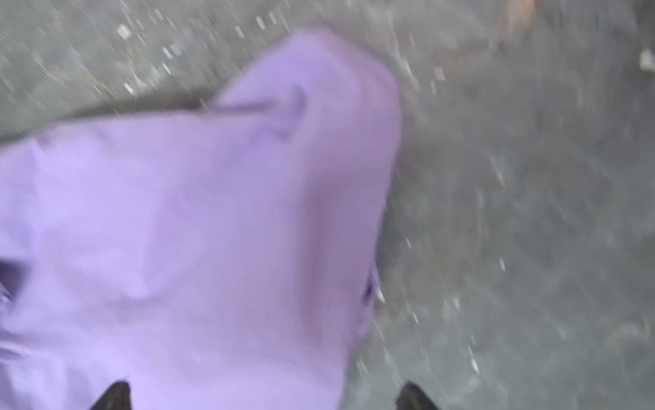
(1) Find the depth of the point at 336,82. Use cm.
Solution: Roughly 20.2 cm from the viewpoint.
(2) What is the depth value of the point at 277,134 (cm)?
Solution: Looks like 19.8 cm.
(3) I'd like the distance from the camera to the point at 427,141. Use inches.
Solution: About 8.2 in from the camera.
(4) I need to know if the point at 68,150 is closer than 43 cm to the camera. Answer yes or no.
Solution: yes
